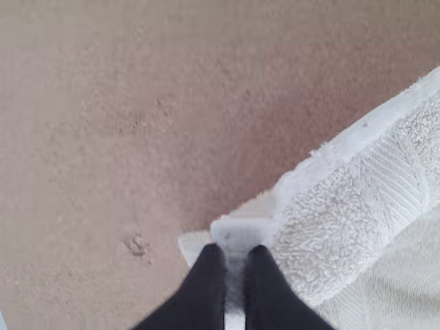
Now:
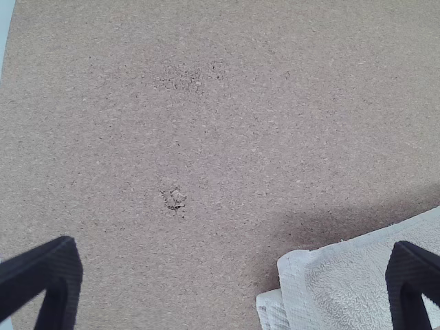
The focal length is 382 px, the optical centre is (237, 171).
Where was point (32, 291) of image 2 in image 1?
on the gripper
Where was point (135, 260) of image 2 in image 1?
[112, 303]
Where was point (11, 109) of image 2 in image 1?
out of view
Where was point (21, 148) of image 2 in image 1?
out of view
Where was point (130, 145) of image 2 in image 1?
[86, 197]
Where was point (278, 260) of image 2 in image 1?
moved
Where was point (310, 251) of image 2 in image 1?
moved
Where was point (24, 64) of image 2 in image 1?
out of view
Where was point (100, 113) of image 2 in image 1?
[53, 168]
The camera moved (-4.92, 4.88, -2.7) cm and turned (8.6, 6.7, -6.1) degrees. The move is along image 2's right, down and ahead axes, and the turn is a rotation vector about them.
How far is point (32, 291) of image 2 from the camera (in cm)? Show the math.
In image 1: it moves with the camera, so can't triangulate
Depth by eye: about 5.1 cm
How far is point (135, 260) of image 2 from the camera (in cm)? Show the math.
In image 1: (112, 303)
Lens distortion: too large to triangulate
Depth by eye: about 21.1 cm
